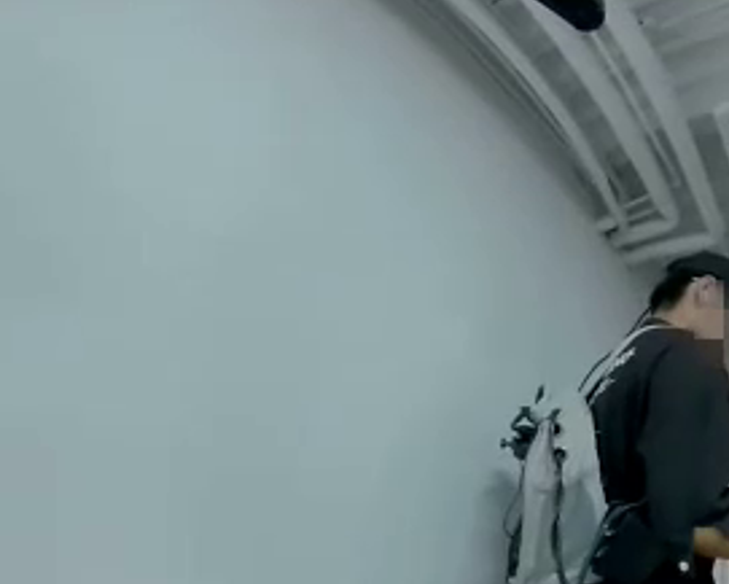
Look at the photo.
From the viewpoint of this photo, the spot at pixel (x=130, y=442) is 0.513 meters away.
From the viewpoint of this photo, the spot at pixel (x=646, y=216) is 1.818 meters away.
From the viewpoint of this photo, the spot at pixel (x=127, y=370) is 0.552 meters away.
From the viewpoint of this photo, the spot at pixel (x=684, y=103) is 1.469 meters away.
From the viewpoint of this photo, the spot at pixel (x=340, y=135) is 0.973 meters away.
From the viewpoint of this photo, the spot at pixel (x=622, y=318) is 1.823 meters away.
